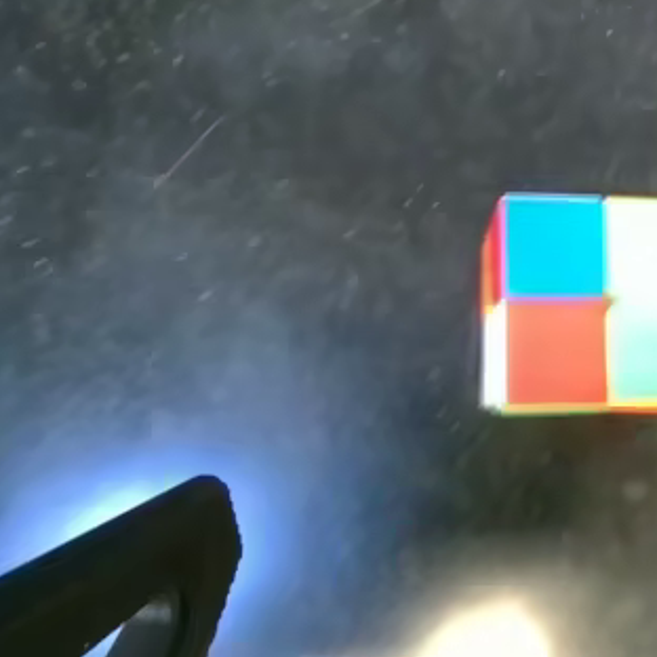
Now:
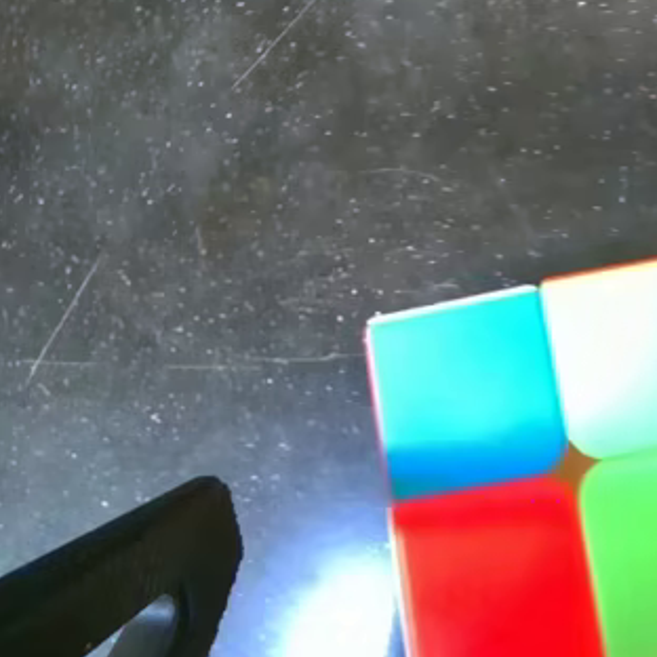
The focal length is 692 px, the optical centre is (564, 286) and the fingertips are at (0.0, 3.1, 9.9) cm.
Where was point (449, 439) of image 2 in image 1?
[541, 270]
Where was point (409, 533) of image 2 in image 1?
[512, 316]
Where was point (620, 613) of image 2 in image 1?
[619, 373]
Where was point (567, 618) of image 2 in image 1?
[591, 373]
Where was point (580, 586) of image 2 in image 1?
[600, 358]
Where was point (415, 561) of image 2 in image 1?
[514, 331]
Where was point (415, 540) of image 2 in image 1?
[515, 320]
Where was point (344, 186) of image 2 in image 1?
[425, 112]
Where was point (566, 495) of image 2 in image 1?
[600, 312]
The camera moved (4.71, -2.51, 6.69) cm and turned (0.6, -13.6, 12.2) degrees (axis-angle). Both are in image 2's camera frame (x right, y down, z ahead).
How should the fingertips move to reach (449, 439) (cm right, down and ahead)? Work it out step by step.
In image 1: (541, 270)
Lens distortion: small
Corrected for the turn = (541, 270) rotated by (-0.6, 13.6, -12.2) degrees = (704, 265)
Shift in x = 704 - 449 = 255 px
Pixels from centre = 704 - 564 = 140 px
Depth = (focal length * move right - pixels from centre * move ahead) / shift = (692 * 4.71 - 140 * 6.69) / 255 = (3259.32 - 936.6) / 255 = 2322.72 / 255 = 9.1 cm
Right of the camera = (x - centre x) * depth / focal length = (449 - 564) * 9.1 / 692 = -1.5 cm
Down from the camera = (y - centre y) * depth / focal length = (439 - 286) * 9.1 / 692 = 2.0 cm
From the fingertips = (right, down, depth) - fingertips = (-1.5, 2.0, 9.1) - (0.0, 3.1, 9.9) = (-1.5, -1.1, -0.8) cm
Between the fingers? maybe
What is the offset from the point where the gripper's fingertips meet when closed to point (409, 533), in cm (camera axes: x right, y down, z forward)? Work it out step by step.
In image 1: (512, 316)
Lens distortion: small
Corrected for the turn = (512, 316) rotated by (-0.6, 13.6, -12.2) degrees = (685, 316)
Shift in x = 685 - 409 = 276 px
Pixels from centre = 685 - 564 = 121 px
Depth = (focal length * move right - pixels from centre * move ahead) / shift = (692 * 4.71 - 121 * 6.69) / 276 = (3259.32 - 809.49) / 276 = 2449.83 / 276 = 8.9 cm
Right of the camera = (x - centre x) * depth / focal length = (409 - 564) * 8.9 / 692 = -2.0 cm
Down from the camera = (y - centre y) * depth / focal length = (533 - 286) * 8.9 / 692 = 3.2 cm
From the fingertips = (right, down, depth) - fingertips = (-2.0, 3.2, 8.9) - (0.0, 3.1, 9.9) = (-2.0, 0.1, -1.0) cm
Between the fingers? maybe
